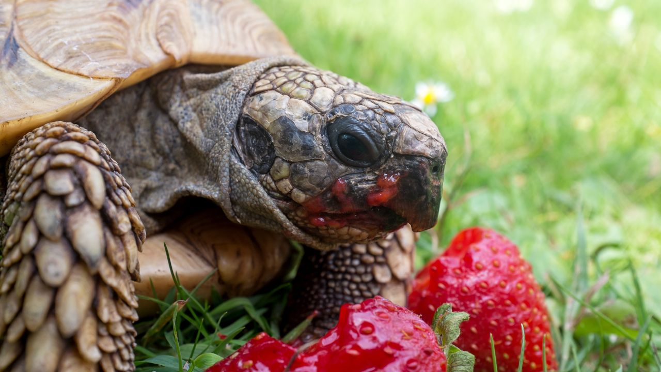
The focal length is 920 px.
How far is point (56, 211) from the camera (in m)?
0.132
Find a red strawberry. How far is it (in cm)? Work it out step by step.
Location: (488, 299)
Edge pixels: (445, 251), (549, 369)
Size in pixels = √((549 − 445)² + (369 − 251)²) = 157 px
Real size ≈ 2.8 cm
Distance from the camera = focal length × real size / size in pixels = 920 × 2.8 / 157 = 16.4 cm
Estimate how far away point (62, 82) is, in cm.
15.5
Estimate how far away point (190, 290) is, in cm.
16.9
